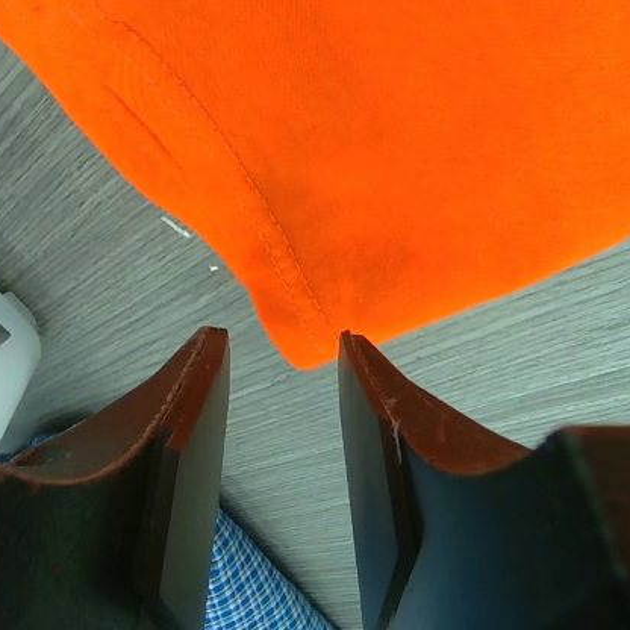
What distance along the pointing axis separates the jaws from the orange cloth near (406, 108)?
3.4 centimeters.
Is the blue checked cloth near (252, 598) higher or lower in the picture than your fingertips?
Lower.
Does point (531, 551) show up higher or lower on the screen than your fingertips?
Lower.
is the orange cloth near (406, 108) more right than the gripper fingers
Yes.
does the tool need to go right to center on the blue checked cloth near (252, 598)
No.
